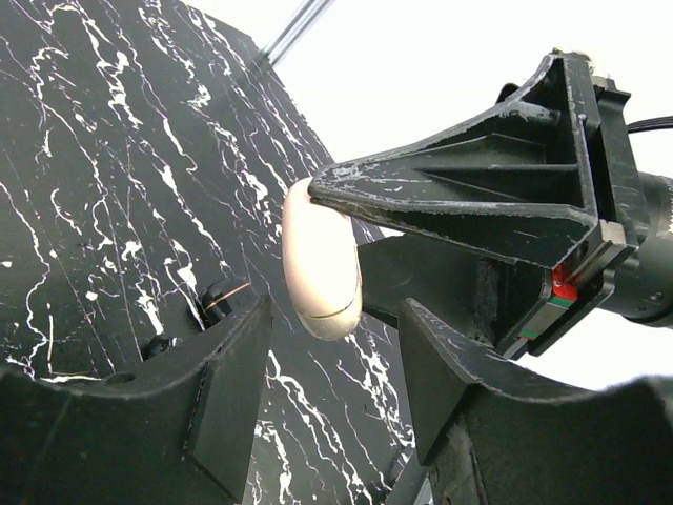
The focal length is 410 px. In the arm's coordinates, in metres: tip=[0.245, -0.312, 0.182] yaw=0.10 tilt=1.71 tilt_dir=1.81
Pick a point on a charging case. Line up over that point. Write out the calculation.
Charging case: pixel (321, 263)
Where the gripper would land: (332, 309)
Error right in the image: about -0.023 m
Error up in the image: about -0.011 m, ignoring height (the point only appears above the landing spot because of the viewpoint)
Image right, in the arm's axes = (cos(yaw), sin(yaw)) = (cos(0.10), sin(0.10)) = (0.995, 0.100)
Image up, in the arm's axes = (-sin(yaw), cos(yaw)) = (-0.100, 0.995)
Move = error right * image right + error up * image up = -0.023 * (0.995, 0.100) + (-0.011) * (-0.100, 0.995) = (-0.022, -0.013) m
Target = tip + move = (0.245, -0.312) + (-0.022, -0.013) = (0.223, -0.325) m
Length of the move = sqrt((-0.022)^2 + (-0.013)^2) = 0.026 m
Lined up before moving (within 0.02 m)? 0.026 >= 0.02, so no
